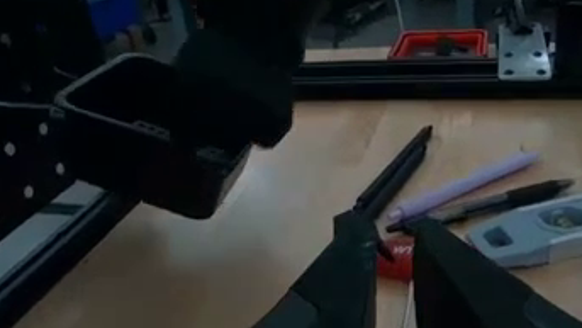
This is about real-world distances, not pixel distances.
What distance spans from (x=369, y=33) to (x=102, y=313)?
7.617 ft

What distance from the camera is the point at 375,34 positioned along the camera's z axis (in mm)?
2501

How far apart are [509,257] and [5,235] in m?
0.320

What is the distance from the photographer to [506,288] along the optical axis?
7.2 centimetres

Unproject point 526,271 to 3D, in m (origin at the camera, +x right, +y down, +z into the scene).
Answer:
(0.141, 0.064, 0.318)

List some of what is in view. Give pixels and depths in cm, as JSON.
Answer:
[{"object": "small black bin", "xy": [145, 136], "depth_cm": 32.4}]

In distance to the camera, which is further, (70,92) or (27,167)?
(27,167)

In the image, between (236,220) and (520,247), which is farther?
(236,220)

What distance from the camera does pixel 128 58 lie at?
1.298 feet

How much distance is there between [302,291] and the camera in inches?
2.91

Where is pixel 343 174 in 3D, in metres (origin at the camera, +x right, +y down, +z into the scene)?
(0.044, 0.008, 0.457)

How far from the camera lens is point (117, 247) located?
0.416 m

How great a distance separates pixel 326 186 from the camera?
1.460ft

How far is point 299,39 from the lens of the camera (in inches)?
12.20

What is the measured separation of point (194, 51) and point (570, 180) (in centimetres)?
28.3

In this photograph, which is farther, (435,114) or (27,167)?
(435,114)

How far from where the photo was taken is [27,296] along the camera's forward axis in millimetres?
367

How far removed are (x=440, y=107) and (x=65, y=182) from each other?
0.347m
